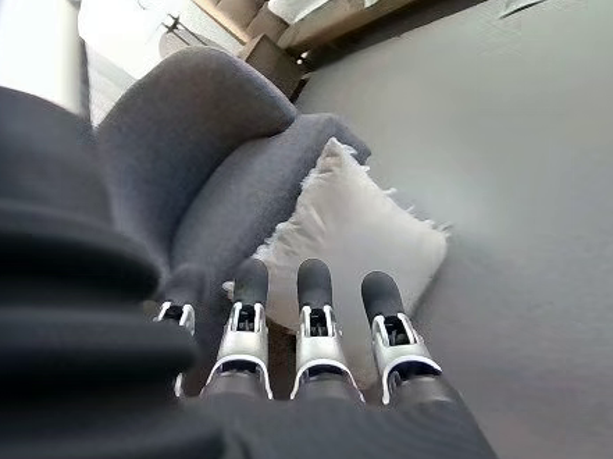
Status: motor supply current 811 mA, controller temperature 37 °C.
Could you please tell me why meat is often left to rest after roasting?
Resting helps the meat keep more of its juices when it is cut.
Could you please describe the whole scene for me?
A robotic hand with dark fingertips and silvery joints reaches into the view from the bottom. Beyond it, a pale pillow with fringed edges rests against a grey upholstered chair. A plain grey surface fills the right side, and some wooden pieces can be seen near the top.
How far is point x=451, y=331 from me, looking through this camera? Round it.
roughly 0.94 m
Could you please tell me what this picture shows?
It shows a robotic hand in front of a pale fringed pillow and a grey upholstered chair.
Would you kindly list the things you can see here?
I can see a robotic hand, a grey upholstered chair, a pale fringed pillow, a plain grey surface and some wooden pieces.
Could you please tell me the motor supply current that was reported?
811 mA
